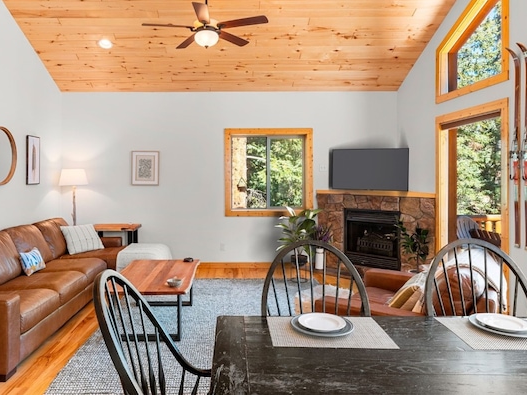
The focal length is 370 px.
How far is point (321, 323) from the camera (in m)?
1.509
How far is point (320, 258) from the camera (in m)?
5.336
